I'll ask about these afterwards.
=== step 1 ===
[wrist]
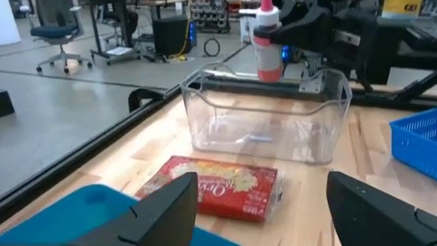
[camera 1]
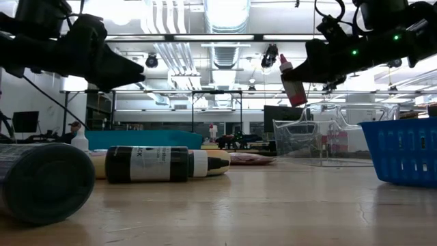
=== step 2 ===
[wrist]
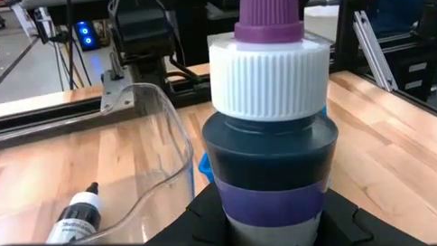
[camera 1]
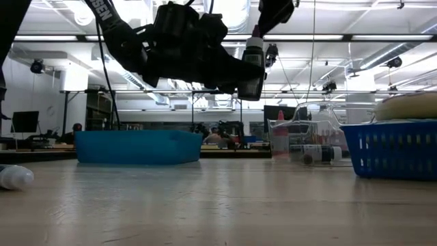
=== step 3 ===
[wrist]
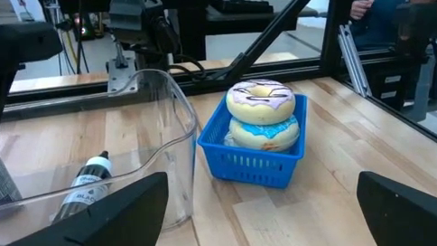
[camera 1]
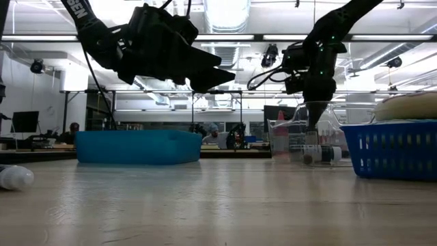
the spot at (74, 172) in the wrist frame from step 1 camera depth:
16.9 inches
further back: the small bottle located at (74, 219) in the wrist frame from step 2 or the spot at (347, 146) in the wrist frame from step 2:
the spot at (347, 146) in the wrist frame from step 2
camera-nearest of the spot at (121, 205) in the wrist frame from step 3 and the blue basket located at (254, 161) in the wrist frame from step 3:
the spot at (121, 205) in the wrist frame from step 3
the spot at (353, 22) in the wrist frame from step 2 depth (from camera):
19.6 inches
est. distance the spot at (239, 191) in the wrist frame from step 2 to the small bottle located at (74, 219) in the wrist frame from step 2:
9.2 inches
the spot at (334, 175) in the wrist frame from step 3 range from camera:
13.7 inches
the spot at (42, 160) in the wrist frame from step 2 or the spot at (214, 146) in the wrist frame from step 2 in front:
the spot at (214, 146) in the wrist frame from step 2
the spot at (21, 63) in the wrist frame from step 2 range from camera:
135.7 inches
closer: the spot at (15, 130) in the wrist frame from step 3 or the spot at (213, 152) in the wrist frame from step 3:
the spot at (213, 152) in the wrist frame from step 3
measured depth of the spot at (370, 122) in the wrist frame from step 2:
15.4 inches
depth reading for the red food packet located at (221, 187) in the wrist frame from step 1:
13.9 inches
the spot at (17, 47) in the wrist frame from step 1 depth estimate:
200.5 inches
